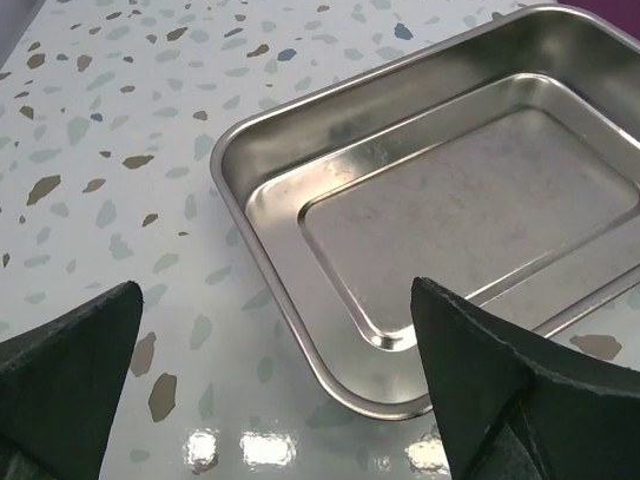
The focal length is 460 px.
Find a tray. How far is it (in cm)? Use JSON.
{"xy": [493, 165], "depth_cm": 26.1}
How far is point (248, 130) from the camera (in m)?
0.23
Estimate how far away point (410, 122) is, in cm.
28.5
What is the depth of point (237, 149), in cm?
23.4
